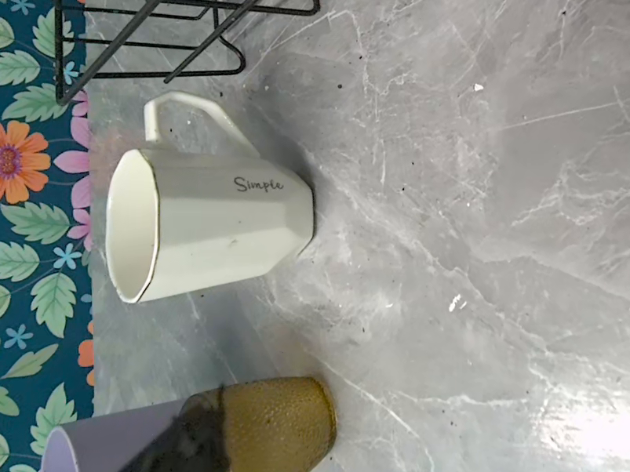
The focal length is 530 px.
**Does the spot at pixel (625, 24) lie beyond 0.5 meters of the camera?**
No

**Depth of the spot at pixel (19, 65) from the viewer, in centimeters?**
Approximately 85.5 centimeters

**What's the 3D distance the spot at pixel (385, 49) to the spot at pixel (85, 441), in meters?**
Approximately 0.286 meters

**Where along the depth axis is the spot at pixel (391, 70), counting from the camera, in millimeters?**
Approximately 323 millimeters

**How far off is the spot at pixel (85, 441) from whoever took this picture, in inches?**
Approximately 15.4 inches

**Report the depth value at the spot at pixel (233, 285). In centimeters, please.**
Approximately 50.1 centimeters

